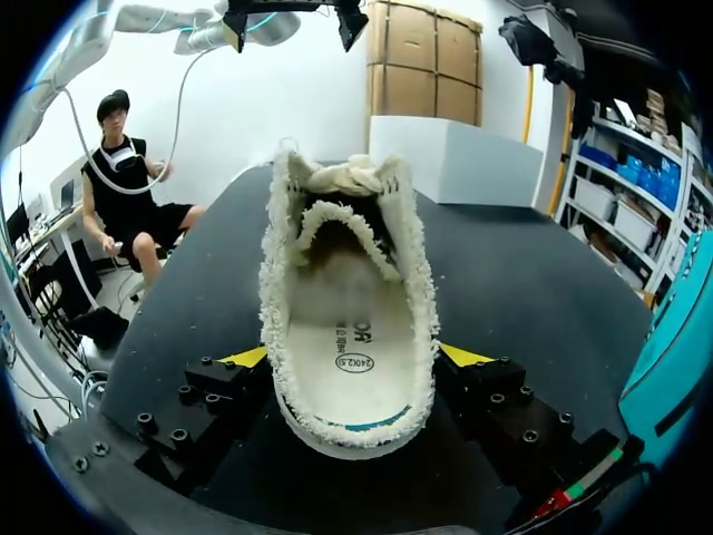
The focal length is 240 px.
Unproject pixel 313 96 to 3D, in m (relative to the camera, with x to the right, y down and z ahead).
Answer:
(-0.273, -1.023, 1.146)

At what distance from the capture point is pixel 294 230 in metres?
0.126

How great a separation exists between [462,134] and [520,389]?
364 millimetres

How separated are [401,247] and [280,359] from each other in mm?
78

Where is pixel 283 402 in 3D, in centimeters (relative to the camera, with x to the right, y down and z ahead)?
(-2.9, 5.3, 7.5)

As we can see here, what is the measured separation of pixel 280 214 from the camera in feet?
0.354

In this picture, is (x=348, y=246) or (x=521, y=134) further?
(x=521, y=134)

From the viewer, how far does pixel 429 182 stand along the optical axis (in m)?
0.376

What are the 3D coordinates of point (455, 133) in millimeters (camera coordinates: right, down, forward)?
(149, -203, 301)

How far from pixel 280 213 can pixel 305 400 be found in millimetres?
84

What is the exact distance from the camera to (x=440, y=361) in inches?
3.60

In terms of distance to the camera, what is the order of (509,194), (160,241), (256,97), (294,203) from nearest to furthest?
(294,203) < (509,194) < (160,241) < (256,97)

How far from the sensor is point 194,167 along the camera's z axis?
1.204 meters

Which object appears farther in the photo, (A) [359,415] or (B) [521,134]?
(B) [521,134]

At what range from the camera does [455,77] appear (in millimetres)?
1088

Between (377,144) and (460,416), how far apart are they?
629mm

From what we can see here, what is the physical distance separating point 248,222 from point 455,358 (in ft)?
0.928

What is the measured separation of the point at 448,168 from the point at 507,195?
0.172 m

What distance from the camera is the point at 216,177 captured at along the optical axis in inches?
50.82

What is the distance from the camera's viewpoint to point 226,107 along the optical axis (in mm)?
1051

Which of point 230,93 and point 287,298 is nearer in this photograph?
point 287,298

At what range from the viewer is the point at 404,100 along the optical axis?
1147mm

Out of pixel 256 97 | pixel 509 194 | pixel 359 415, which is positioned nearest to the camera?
pixel 359 415
